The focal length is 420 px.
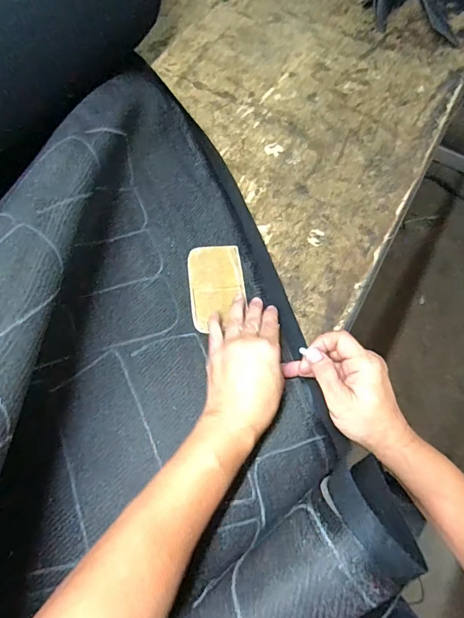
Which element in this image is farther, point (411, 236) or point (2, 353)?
point (411, 236)

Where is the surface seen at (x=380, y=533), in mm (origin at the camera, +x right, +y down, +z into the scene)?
(82, 123, 231)

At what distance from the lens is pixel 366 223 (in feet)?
1.64

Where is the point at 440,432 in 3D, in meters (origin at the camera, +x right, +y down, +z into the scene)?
(0.564, 0.333, 1.138)

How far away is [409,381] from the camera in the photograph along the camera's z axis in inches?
46.91

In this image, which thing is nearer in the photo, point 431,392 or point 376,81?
point 376,81

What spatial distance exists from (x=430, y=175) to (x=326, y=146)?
108.5 centimetres

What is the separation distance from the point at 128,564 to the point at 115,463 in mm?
119

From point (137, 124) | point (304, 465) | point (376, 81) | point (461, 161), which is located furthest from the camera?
point (461, 161)

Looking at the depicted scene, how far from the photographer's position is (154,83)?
22.11 inches

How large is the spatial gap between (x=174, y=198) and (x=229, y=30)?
1.070ft

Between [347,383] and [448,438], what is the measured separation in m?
0.95

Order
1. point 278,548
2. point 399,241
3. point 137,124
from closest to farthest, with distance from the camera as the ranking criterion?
point 278,548 → point 137,124 → point 399,241

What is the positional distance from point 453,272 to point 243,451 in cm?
125.9

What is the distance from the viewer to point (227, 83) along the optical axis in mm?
590

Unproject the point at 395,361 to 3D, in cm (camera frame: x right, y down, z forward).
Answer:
(47.5, 15.3, 122.2)

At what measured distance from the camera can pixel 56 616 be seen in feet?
0.81

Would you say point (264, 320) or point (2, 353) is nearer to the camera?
point (2, 353)

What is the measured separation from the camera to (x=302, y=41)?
627 mm

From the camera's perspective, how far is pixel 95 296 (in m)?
0.45

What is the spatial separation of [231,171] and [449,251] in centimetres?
112.3

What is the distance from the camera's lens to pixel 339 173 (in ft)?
1.74

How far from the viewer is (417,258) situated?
1359 millimetres
